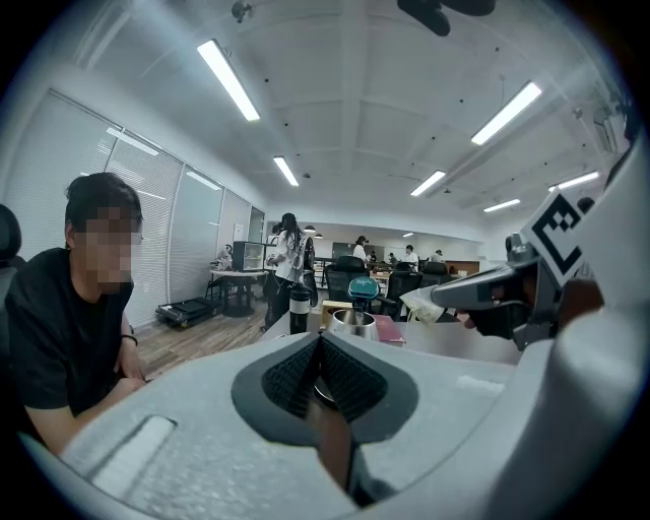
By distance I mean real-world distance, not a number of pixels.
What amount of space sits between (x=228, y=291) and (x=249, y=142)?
322.0cm

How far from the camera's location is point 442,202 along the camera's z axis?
424.2cm

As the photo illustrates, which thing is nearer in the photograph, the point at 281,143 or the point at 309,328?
the point at 309,328

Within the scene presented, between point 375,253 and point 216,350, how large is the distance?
4931 mm

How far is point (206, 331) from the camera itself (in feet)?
5.327

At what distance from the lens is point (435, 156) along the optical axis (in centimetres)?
280.0

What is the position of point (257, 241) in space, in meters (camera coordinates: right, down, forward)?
(-1.956, -0.495, 4.442)

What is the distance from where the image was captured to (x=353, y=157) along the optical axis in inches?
141.12

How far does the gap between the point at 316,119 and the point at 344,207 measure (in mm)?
2582

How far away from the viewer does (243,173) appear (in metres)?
3.221

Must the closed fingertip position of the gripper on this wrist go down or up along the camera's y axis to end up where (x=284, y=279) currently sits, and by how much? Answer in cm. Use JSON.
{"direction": "down", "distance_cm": 21.0}

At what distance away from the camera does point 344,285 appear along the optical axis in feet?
5.356

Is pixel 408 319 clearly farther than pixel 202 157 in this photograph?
No

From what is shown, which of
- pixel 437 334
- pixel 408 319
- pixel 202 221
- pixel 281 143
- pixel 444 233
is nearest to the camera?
pixel 437 334

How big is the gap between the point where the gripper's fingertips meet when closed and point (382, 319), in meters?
0.700

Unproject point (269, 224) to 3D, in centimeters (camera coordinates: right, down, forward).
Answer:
(-173.8, -108.3, 489.5)

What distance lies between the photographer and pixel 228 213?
2978mm

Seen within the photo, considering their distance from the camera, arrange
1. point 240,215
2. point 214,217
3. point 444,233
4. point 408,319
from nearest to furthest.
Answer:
point 408,319 → point 214,217 → point 240,215 → point 444,233

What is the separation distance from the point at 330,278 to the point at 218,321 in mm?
1844

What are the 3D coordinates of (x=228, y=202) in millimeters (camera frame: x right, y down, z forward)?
(-2035, -1192, 2927)

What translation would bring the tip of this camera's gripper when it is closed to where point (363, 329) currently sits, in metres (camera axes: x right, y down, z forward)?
(0.074, 0.090, 0.174)

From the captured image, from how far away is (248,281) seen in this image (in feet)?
8.730

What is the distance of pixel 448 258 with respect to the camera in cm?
477.9

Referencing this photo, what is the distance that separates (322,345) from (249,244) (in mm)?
2492

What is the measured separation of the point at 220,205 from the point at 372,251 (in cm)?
455.0

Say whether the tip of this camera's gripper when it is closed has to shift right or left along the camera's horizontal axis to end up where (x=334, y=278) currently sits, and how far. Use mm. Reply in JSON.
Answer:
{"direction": "right", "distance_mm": 127}

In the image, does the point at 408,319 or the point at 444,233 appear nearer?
the point at 408,319
